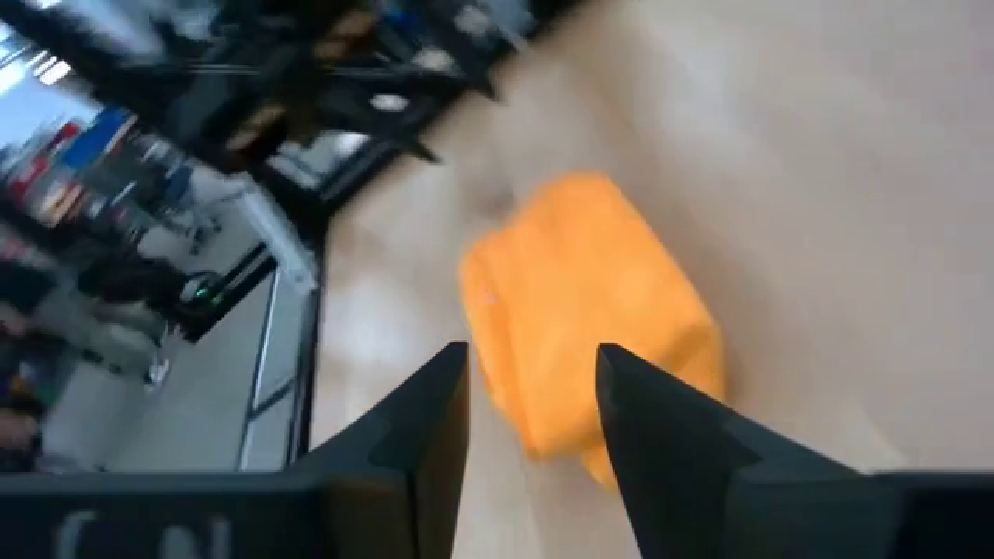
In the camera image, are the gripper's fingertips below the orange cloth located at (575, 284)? yes
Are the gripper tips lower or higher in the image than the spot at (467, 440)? higher
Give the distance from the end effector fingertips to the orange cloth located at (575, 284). 5.8 in
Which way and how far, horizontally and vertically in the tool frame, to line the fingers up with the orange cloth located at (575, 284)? right 1.1 in, then down 1.4 in
